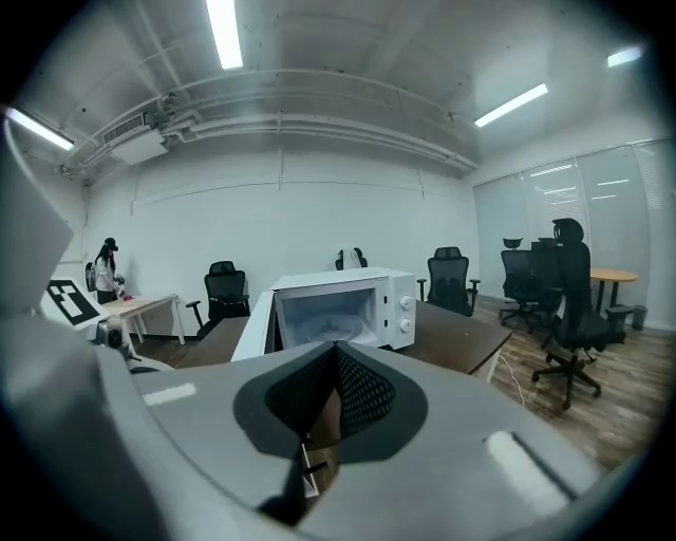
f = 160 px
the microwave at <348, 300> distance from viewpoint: 0.66 meters
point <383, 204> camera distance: 2.39 meters
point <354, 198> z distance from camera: 2.26 meters
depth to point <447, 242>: 2.77 meters
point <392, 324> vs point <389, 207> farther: point <389, 207>
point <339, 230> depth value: 2.21 meters
